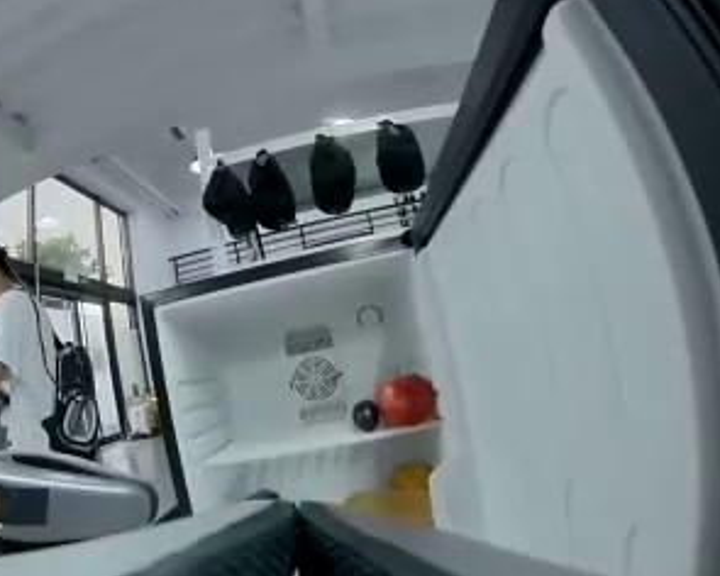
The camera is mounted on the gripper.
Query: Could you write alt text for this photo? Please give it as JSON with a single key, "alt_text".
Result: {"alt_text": "A tilted view into an open mini fridge with a round red item and a small dark item on its shelf, in a bright room with dark bags hanging above."}
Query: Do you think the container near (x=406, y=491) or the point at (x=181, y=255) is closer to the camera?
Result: container near (x=406, y=491)
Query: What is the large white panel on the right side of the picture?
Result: It is the open door of a small refrigerator.
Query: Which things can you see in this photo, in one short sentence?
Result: I can see an open fridge holding a red round item, a small dark round item and some yellow items, along with hanging dark bags, windows and a person in a white top.
